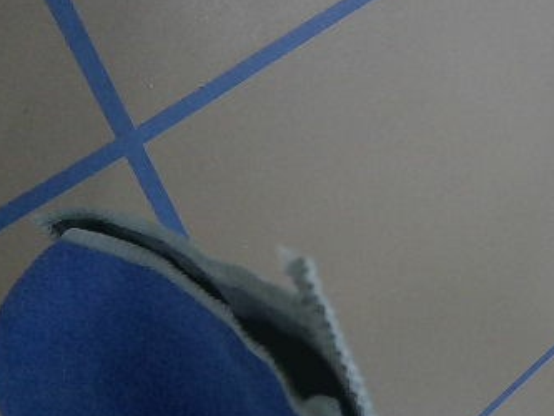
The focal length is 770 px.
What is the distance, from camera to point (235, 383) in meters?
0.220

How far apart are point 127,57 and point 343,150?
15.1 cm

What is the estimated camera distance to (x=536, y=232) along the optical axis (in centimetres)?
60.9

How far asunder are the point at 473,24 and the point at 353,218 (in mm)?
147

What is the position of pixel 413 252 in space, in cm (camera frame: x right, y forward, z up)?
(9.5, 53.3, -3.1)

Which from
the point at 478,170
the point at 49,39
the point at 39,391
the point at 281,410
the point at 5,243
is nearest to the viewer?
the point at 281,410

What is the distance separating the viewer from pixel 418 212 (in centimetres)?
52.2

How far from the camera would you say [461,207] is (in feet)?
1.788

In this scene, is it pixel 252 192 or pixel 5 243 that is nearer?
pixel 5 243

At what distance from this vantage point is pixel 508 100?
0.533 m

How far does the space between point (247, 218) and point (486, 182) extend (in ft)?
0.663

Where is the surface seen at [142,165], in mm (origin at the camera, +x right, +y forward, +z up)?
(-67, 392, 21)

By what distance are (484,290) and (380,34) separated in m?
0.245

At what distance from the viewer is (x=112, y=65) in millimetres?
364

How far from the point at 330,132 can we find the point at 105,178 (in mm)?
137

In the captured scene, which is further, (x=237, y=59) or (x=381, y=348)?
(x=381, y=348)

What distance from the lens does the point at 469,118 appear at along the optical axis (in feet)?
1.696

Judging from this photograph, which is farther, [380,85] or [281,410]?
[380,85]

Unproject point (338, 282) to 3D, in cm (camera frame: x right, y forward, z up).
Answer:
(4.0, 50.2, -4.8)

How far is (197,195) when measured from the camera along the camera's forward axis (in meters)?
0.417

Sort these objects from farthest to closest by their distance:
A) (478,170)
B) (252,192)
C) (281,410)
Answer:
1. (478,170)
2. (252,192)
3. (281,410)

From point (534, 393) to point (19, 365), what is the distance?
533 millimetres

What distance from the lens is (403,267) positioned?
0.533 meters
